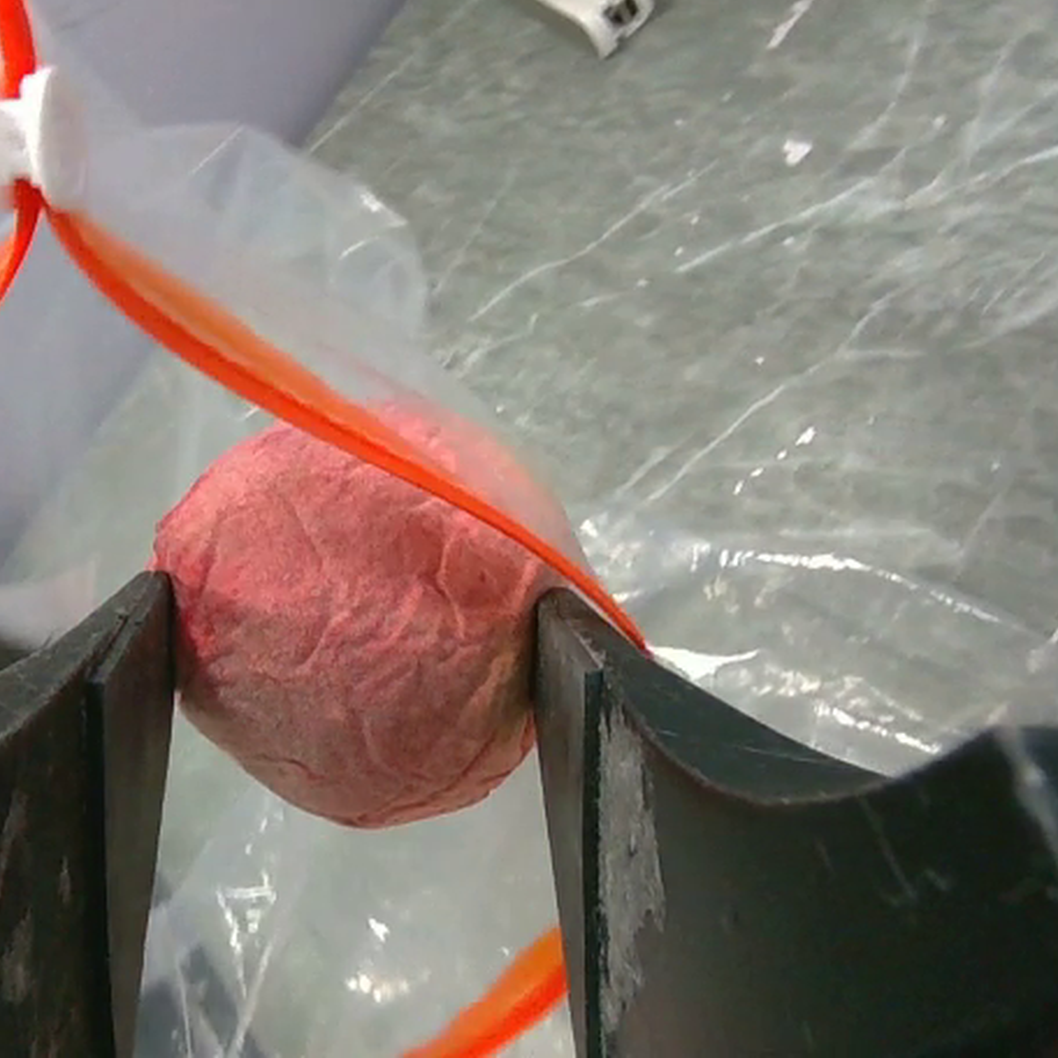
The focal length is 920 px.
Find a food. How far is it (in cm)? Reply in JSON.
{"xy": [356, 618], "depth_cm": 13.2}
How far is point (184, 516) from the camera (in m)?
0.143
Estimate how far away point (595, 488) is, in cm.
37.8
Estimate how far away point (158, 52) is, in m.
0.554
